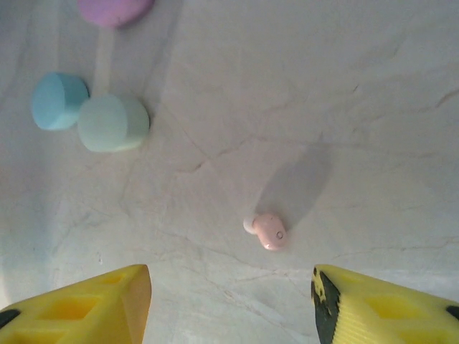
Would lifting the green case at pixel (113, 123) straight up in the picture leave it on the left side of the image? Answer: yes
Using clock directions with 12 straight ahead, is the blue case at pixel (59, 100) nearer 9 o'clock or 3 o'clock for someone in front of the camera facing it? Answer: 3 o'clock
